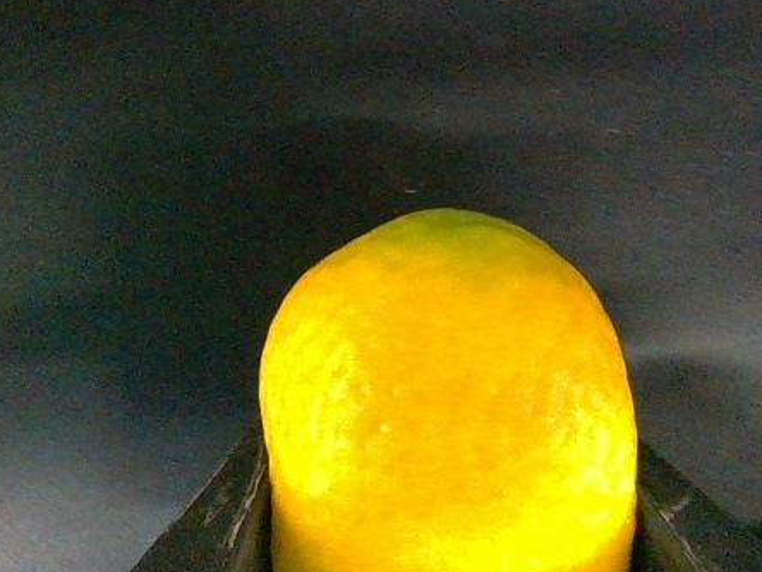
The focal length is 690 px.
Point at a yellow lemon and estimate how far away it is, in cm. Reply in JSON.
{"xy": [447, 450], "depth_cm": 7.4}
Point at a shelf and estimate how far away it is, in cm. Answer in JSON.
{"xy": [344, 76], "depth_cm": 13.7}
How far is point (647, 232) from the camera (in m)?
0.143
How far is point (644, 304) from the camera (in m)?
0.143
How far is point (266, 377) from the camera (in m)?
0.086
